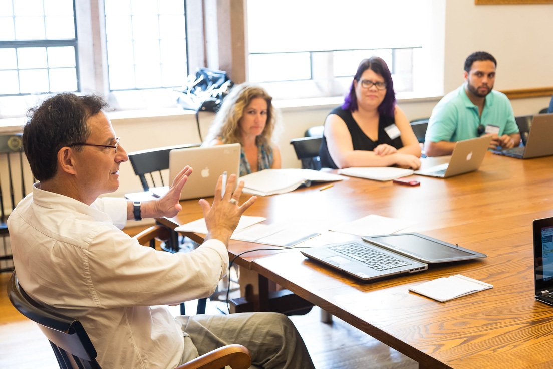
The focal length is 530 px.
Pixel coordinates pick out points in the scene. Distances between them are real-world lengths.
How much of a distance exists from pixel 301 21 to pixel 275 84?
683 mm

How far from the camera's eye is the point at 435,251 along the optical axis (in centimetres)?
163

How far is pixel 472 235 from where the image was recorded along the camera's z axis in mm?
1864

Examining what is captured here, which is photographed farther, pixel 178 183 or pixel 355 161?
pixel 355 161

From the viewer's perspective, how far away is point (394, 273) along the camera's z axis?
4.88 ft

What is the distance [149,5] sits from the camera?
16.1ft

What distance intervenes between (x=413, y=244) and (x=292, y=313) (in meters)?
0.67

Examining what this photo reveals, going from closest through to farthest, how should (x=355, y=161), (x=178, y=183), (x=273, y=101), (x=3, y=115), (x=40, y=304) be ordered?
(x=40, y=304) → (x=178, y=183) → (x=355, y=161) → (x=3, y=115) → (x=273, y=101)

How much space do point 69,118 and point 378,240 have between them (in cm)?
100

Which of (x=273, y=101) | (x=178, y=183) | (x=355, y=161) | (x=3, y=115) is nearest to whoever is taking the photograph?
(x=178, y=183)

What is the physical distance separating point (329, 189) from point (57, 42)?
3.13m

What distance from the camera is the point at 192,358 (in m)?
1.49

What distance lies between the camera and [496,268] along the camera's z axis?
155cm

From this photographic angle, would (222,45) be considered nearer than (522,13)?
Yes

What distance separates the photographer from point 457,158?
2820 millimetres

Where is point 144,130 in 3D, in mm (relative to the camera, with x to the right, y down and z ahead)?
(-1107, -452, 4465)

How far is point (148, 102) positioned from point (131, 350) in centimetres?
394

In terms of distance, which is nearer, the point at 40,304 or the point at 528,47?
the point at 40,304

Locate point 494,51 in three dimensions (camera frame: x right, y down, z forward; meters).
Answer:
(2.45, -1.49, 5.98)

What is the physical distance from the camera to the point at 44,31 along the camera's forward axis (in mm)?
4543

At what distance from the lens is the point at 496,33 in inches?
234

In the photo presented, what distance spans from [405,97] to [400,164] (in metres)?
2.72

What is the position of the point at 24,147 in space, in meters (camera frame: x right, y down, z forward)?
(-0.63, -0.09, 1.33)
